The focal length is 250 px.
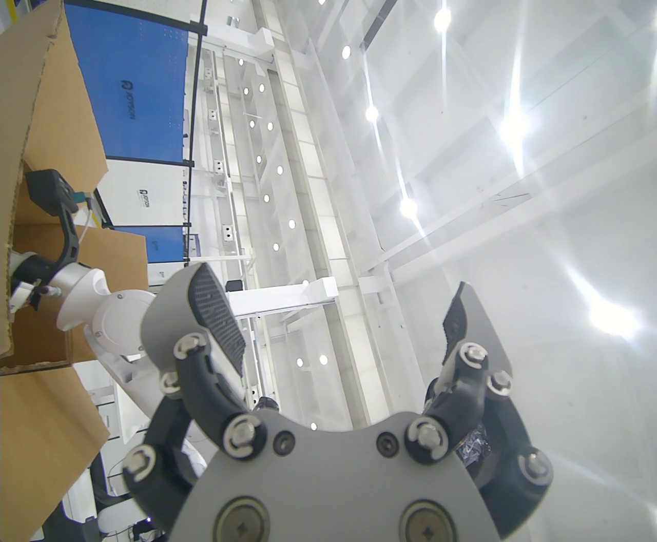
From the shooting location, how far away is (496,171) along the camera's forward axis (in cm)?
277.8

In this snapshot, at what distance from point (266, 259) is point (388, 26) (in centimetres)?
524.3

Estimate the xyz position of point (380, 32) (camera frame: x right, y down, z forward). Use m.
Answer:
(0.688, -3.692, 3.597)

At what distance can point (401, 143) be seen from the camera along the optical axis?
3.712 metres

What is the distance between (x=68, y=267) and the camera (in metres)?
0.261

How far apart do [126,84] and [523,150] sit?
3.750m

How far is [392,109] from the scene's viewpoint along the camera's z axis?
12.192 ft

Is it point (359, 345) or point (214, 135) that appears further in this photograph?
point (214, 135)

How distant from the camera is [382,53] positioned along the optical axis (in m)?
3.670

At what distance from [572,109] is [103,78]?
4.036 meters

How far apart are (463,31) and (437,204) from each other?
2.048 m

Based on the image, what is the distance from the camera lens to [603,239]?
2.053 m

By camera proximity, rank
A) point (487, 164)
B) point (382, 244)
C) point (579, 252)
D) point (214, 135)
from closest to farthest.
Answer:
point (579, 252) → point (487, 164) → point (382, 244) → point (214, 135)

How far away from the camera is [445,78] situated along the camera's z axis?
2.975m

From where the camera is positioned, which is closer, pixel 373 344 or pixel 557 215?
pixel 557 215

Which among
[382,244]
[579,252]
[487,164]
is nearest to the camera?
[579,252]

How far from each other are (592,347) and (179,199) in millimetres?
5019

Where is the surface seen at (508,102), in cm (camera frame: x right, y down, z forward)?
(185.5, -181.0, 249.8)

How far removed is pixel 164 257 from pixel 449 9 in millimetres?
5544

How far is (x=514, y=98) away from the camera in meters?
2.443

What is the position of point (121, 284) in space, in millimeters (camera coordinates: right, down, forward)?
(-381, 23, 420)

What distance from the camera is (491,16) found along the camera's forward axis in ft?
7.819

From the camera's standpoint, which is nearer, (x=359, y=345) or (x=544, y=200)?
(x=544, y=200)
